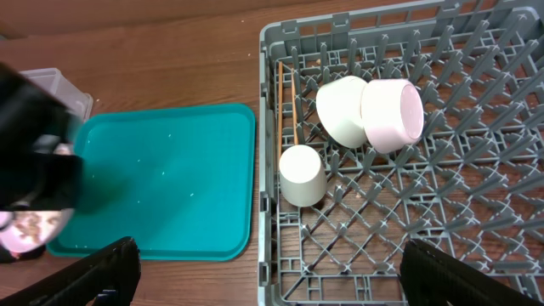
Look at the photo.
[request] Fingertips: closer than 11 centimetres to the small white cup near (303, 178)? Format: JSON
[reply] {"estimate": false}
